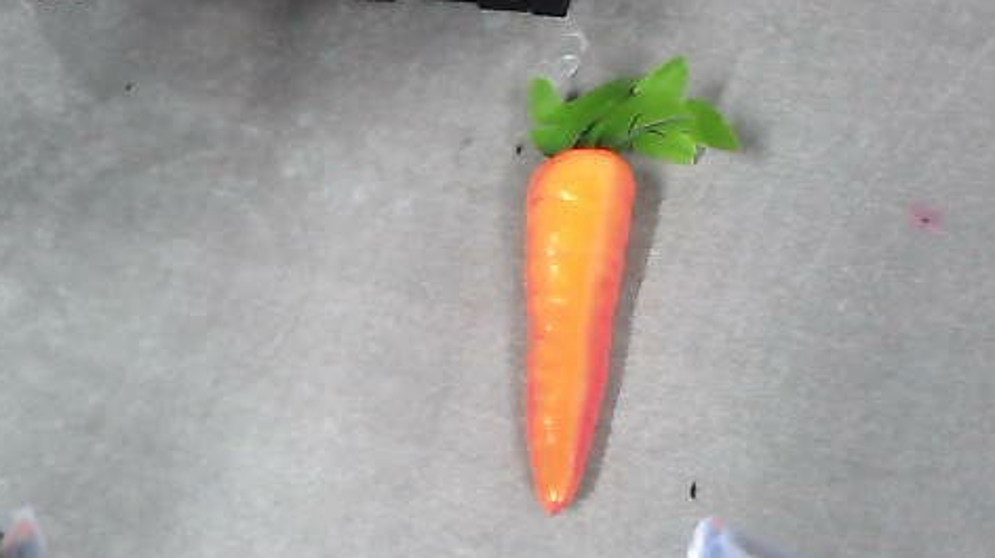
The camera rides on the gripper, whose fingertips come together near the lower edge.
How far should the hand move laterally to line up with the carrot? Measure in mm. Answer in JSON. Use signs: + is right.
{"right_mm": 79}
What vertical offset, in the gripper frame, lies between the carrot and the gripper's approach axis? Measure in mm. Answer in JSON. Use signs: + is up.
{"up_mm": 2}
Distance the end effector must still advance to draw level with the carrot? Measure in mm. Answer in JSON.
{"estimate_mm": 245}
